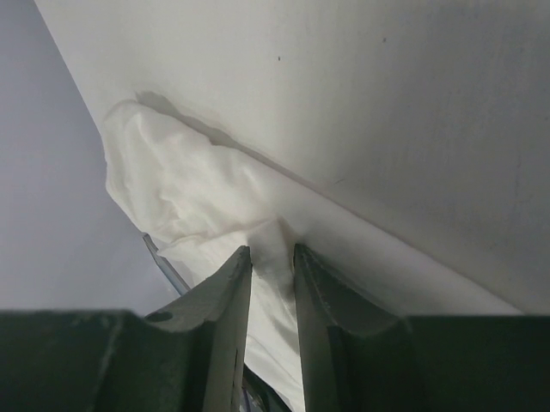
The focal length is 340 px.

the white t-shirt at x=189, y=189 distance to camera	7.6 inches
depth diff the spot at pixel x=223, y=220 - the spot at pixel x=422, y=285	3.1 inches
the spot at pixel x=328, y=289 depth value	3.6 inches
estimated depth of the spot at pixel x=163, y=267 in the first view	26.5 inches
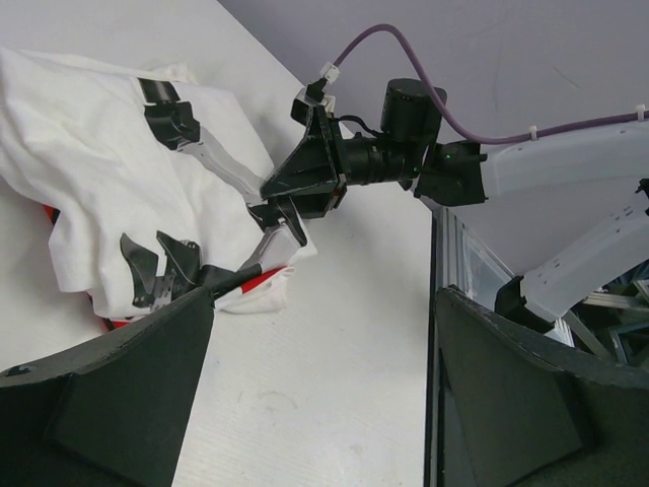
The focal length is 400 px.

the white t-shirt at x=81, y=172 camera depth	11.4 inches
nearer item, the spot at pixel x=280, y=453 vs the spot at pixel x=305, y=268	The spot at pixel x=280, y=453
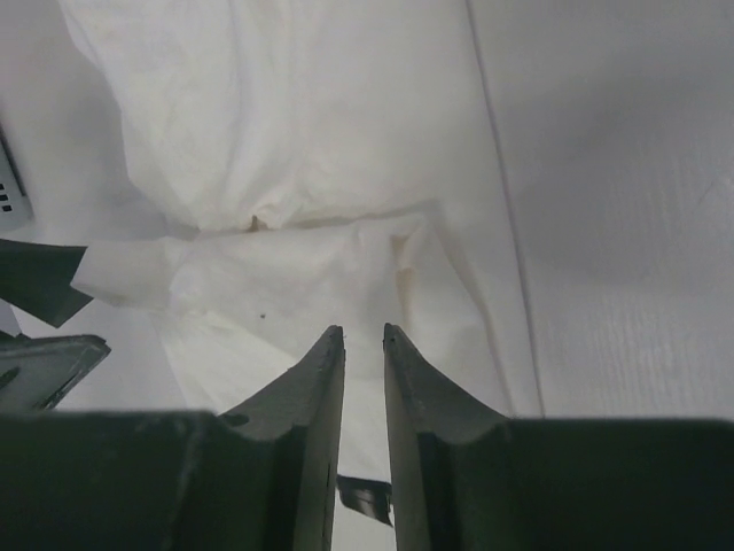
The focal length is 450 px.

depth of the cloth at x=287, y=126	8.3 inches
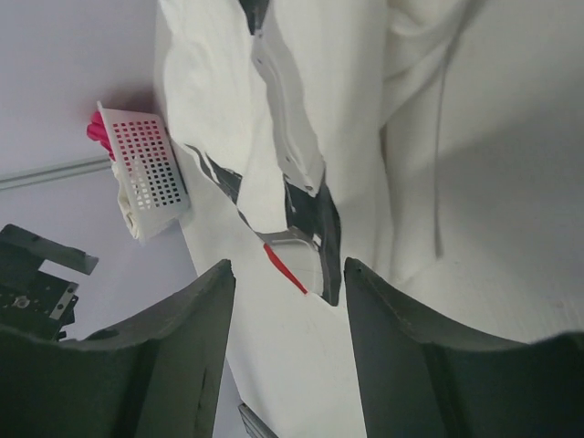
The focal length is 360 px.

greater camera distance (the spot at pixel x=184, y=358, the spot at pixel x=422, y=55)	The spot at pixel x=422, y=55
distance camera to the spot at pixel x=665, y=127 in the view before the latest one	5.2 inches
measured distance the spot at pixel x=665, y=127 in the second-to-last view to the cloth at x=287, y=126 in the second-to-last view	6.0 inches
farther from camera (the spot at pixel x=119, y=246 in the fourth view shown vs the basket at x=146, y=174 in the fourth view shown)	The spot at pixel x=119, y=246 in the fourth view shown
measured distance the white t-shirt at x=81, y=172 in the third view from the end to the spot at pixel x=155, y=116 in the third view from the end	4.7 inches
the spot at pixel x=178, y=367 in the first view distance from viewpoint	2.0 inches
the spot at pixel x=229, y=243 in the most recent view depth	21.1 inches
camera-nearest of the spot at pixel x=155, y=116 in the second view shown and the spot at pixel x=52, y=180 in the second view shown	The spot at pixel x=52, y=180 in the second view shown
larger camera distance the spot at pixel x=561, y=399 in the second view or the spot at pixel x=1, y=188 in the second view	The spot at pixel x=1, y=188 in the second view
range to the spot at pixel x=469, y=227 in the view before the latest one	7.0 inches
